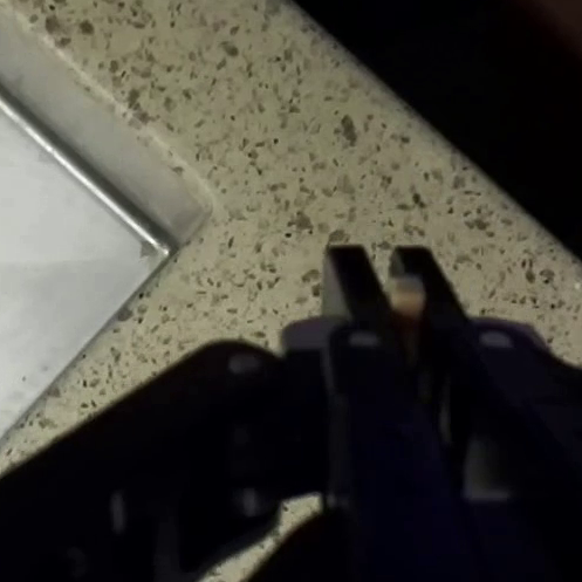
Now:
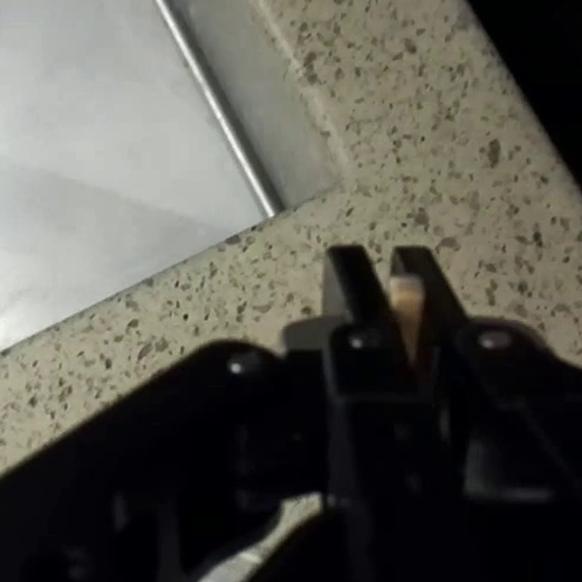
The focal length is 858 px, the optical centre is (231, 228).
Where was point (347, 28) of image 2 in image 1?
[159, 52]
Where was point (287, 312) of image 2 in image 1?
hidden
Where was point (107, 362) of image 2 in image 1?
hidden
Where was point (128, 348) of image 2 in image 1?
hidden
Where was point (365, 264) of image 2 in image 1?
on the gripper
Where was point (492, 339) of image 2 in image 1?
on the gripper
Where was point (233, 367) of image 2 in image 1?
on the gripper
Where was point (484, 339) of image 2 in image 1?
on the gripper
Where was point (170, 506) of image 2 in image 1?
on the gripper
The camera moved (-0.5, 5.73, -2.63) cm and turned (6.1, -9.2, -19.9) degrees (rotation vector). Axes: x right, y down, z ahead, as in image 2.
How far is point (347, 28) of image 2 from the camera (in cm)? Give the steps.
Same point in image 1: (159, 52)
Lens distortion: small
Without the rotation = (159, 52) rotated by (-6.1, 9.2, 19.9) degrees = (342, 153)
Parallax in y = 153 − 28 = 125 px
Pixels from centre = 153 − 228 = -75 px
Depth = (focal length × move down − pixels from centre × move ahead) ÷ parallax = (858 × 5.73 − (-75) × (-2.63)) ÷ 125 = (4916.34 − 197.25) ÷ 125 = 4719.09 ÷ 125 = 37.8 cm
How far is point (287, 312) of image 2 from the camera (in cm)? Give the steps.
Same point in image 1: hidden, so can't triangulate
Depth by eye ≈ 35.2 cm
